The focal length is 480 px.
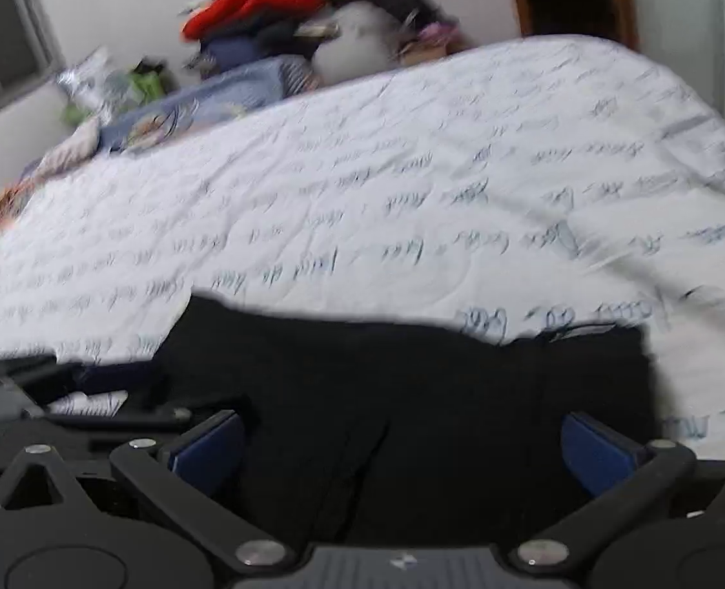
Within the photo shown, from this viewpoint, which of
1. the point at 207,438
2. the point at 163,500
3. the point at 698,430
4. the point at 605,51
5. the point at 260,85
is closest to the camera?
the point at 163,500

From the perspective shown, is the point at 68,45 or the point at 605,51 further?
the point at 68,45

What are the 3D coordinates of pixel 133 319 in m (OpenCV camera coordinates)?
(-0.174, 0.018, 0.335)

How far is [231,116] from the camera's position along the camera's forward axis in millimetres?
1182

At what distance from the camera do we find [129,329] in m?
0.33

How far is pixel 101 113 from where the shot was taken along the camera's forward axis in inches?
92.87

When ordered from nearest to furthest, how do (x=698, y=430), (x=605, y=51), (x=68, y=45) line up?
(x=698, y=430), (x=605, y=51), (x=68, y=45)

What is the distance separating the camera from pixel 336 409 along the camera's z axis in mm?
190

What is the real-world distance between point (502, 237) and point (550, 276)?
0.04 m

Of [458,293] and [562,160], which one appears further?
[562,160]

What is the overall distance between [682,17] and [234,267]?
113.3 cm

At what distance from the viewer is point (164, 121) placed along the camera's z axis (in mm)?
1346

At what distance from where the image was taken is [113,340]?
1.054ft

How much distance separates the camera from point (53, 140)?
2442 millimetres

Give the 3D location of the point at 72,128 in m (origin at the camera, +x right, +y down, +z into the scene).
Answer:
(-1.829, -1.031, 2.483)

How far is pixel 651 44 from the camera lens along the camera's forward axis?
110.4cm

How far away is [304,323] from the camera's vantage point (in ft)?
0.82

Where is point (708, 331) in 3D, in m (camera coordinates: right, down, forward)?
(0.137, 0.014, 0.156)

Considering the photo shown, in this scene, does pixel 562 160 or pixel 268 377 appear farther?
pixel 562 160

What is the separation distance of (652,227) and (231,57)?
87.26 inches

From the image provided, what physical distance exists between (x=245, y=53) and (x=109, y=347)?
2.04 meters

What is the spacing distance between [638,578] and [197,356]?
0.25m

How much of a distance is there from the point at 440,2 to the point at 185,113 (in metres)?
1.66
